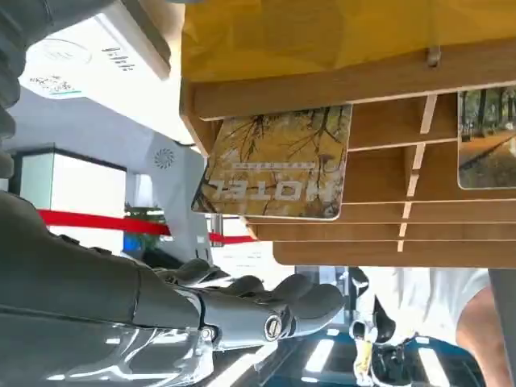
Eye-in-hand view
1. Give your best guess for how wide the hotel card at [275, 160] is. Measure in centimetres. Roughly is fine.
approx. 6 centimetres
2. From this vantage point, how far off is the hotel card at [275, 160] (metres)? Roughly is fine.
approx. 0.13 metres
